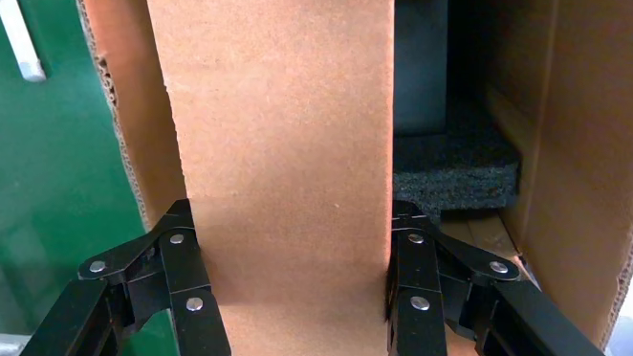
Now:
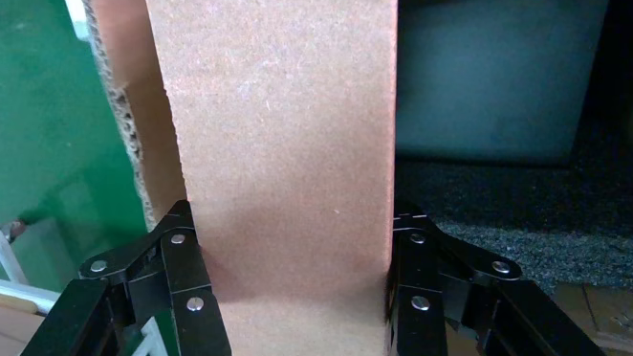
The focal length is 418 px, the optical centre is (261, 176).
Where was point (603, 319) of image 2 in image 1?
[479, 239]
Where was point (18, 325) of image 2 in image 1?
out of view
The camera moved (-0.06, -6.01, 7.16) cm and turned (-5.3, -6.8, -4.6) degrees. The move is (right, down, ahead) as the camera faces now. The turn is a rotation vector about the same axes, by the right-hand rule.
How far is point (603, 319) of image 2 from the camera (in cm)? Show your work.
Match in image 1: (479, 239)
Lens distortion: small
Corrected for the turn = (479, 239) rotated by (5.3, 6.8, 4.6) degrees = (539, 223)
Parallax in y = 223 - 319 = -96 px
Pixels from centre = 223 - 176 = 47 px
Depth = (focal length * move down - pixels from centre * move ahead) / parallax = (418 * (-6.01) - 47 * 7.16) / (-96) = (-2512.18 - 336.52) / (-96) = -2848.7 / (-96) = 29.7 cm
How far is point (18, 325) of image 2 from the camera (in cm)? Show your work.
Match in image 1: out of view, so can't triangulate
Depth ~ 119.1 cm
